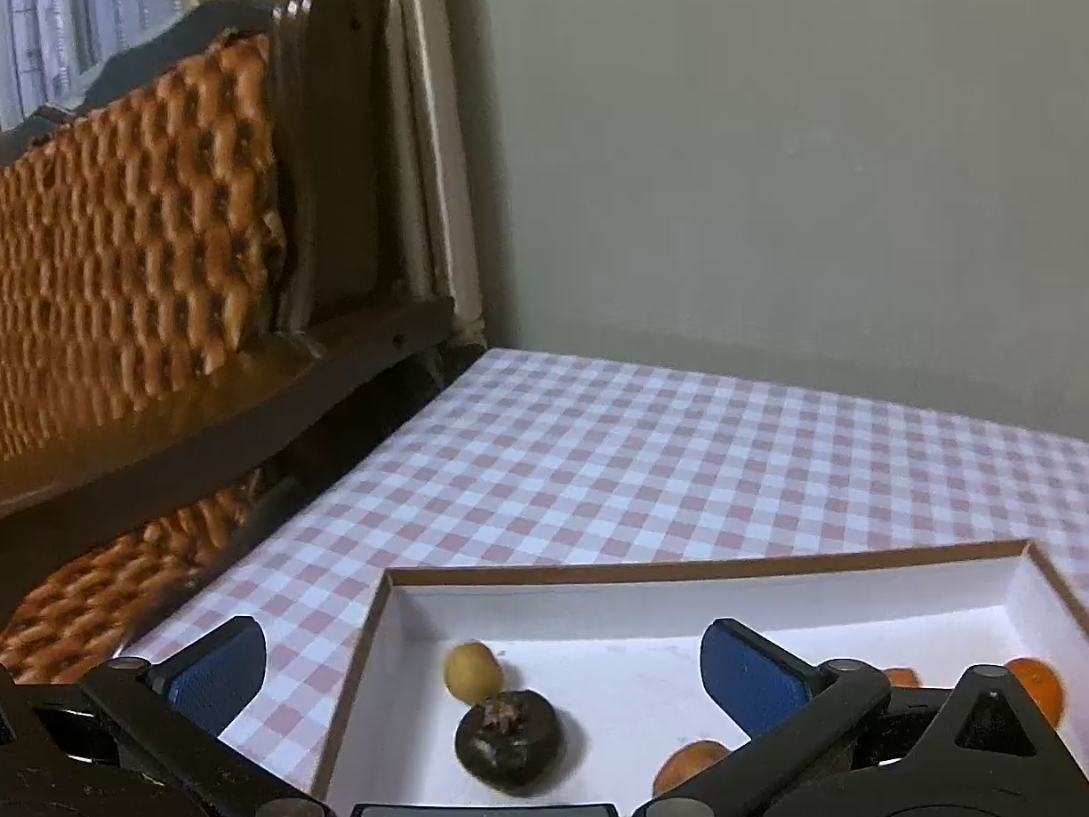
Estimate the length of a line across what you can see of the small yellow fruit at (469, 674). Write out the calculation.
Physical size ≈ 2.6 cm
Edge pixels: (444, 685), (499, 661)
Size in the image = √((499 - 444)² + (685 - 661)²) = 60 px
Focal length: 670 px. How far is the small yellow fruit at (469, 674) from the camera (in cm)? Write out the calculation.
Depth = focal length · physical size / size in the image = 670 · 2.6 / 60 = 29.0 cm
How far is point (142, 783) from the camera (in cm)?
6.1
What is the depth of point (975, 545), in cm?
25.6
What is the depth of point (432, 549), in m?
0.384
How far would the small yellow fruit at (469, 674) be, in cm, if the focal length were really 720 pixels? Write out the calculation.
Depth = focal length · physical size / size in the image = 720 · 2.6 / 60 = 31.2 cm
